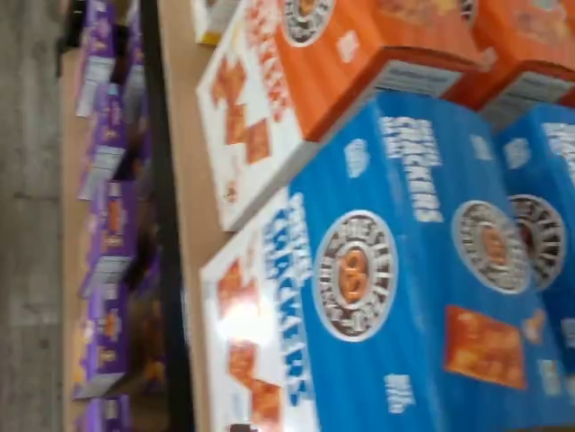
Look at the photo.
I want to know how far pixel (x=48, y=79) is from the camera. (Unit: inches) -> About 49.7 in.
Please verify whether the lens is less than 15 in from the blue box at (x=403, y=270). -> Yes.
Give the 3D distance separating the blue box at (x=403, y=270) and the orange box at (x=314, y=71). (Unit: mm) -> About 138 mm.
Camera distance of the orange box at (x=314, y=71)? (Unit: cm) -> About 29.6 cm.
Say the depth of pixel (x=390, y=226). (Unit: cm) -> About 21.9 cm.
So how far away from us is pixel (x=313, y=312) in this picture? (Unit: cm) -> About 25.8 cm.
